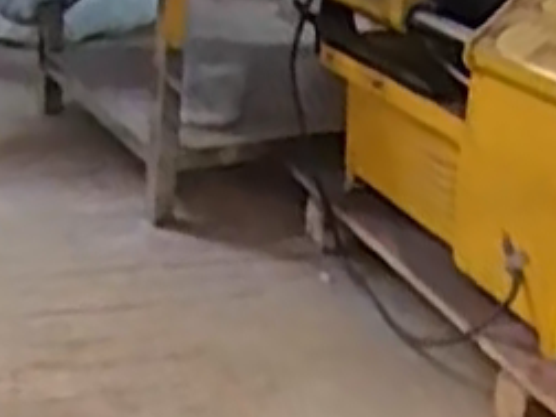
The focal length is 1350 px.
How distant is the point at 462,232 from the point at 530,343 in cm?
16.1

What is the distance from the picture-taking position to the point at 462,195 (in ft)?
4.694

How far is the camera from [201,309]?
1570mm

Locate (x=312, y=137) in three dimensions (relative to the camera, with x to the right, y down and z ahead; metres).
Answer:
(0.045, -0.094, 1.780)

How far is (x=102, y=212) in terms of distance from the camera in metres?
1.831

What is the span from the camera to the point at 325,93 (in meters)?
1.750

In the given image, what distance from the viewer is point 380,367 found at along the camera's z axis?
1398mm

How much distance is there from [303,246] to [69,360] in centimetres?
37.1

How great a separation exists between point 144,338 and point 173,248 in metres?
0.261

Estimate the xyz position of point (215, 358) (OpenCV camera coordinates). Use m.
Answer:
(-0.069, 0.163, 1.482)

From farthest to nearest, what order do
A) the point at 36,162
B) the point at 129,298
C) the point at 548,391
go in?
the point at 36,162
the point at 129,298
the point at 548,391

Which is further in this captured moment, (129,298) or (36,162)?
(36,162)

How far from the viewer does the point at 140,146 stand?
2008 millimetres

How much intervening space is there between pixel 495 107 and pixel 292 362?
1.133 feet

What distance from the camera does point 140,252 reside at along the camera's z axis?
5.736 ft

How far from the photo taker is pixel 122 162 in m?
2.000

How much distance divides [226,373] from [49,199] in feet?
1.688

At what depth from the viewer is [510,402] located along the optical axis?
1.337 meters

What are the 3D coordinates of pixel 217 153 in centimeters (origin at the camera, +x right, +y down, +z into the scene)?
(-8.0, -7.3, 177.4)

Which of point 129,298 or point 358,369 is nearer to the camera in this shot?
point 358,369

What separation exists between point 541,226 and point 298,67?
0.524m

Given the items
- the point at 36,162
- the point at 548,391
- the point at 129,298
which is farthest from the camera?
the point at 36,162
